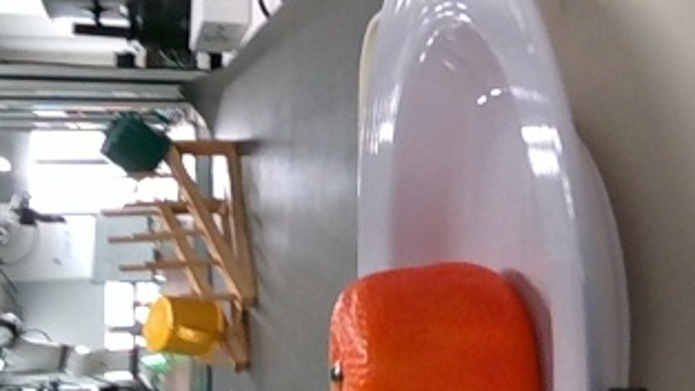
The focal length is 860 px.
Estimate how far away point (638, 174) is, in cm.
22.0
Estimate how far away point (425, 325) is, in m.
0.24
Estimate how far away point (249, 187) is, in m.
1.01
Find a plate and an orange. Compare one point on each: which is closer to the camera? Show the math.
Plate: pixel (476, 165), depth: about 30.9 cm
Orange: pixel (436, 367), depth: about 23.5 cm
Depths: 23.5 < 30.9
Closer: orange
